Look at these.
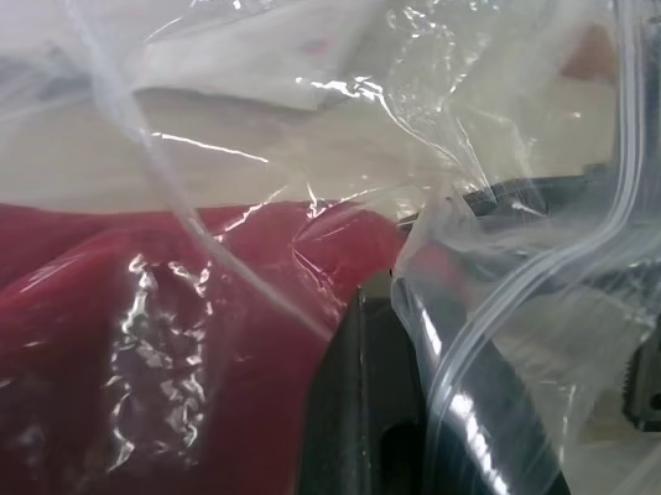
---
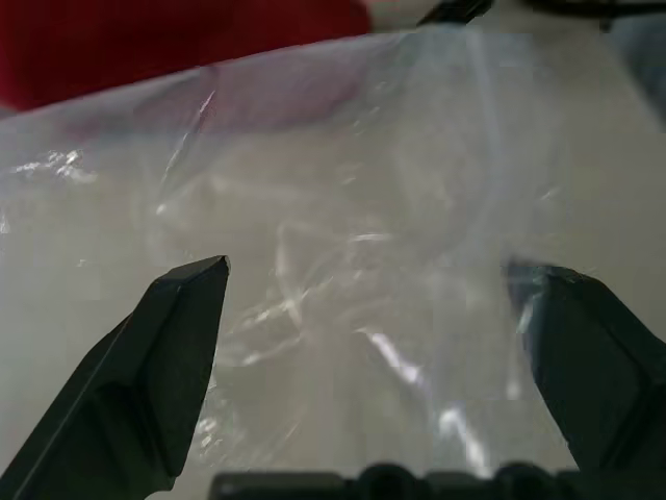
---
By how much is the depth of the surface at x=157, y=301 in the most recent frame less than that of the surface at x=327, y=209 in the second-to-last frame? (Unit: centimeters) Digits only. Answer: 5.7
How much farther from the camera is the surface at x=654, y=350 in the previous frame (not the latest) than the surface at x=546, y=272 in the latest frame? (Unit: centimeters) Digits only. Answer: 4.3
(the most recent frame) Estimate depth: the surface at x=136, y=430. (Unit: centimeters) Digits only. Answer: 6.3
